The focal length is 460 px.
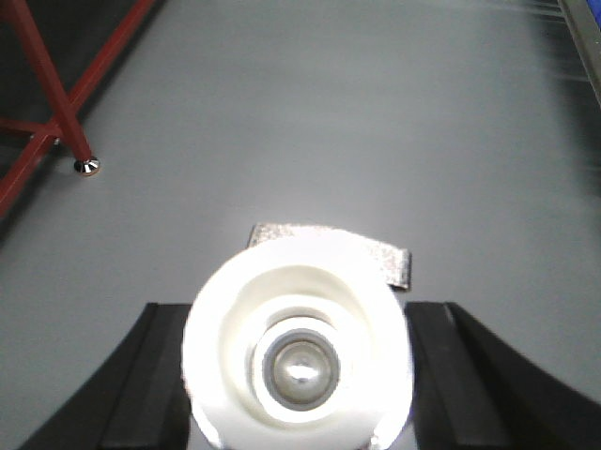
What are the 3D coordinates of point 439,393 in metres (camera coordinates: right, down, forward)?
(0.032, 0.042, 0.106)

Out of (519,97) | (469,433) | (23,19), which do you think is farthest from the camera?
(519,97)

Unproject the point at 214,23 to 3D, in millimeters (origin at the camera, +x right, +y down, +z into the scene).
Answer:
(-367, -801, 2008)

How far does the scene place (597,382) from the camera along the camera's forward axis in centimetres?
119.7

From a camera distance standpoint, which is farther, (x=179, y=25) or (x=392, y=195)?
(x=179, y=25)

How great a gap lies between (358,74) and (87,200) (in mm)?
1107

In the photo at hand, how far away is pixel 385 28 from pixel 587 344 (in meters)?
1.460

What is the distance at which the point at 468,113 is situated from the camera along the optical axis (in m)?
1.756

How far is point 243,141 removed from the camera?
5.319ft

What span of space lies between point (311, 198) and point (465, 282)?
1.725 feet

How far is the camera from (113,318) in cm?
123.4

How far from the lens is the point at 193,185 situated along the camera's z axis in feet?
4.925

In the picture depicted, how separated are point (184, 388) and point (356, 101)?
1.732 meters

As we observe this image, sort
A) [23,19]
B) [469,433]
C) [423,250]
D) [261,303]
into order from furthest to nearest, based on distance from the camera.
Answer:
[423,250] > [23,19] > [261,303] > [469,433]

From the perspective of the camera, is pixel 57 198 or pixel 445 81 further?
pixel 445 81

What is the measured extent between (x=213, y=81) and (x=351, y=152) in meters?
0.616

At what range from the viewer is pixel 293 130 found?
5.456ft

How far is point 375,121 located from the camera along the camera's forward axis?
67.41 inches

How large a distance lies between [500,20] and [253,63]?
1.168m

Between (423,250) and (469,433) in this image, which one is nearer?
(469,433)

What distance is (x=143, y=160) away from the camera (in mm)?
1545

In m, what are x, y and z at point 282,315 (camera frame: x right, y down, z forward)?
(-0.007, 0.044, 0.190)

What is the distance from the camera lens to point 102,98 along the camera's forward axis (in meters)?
1.702
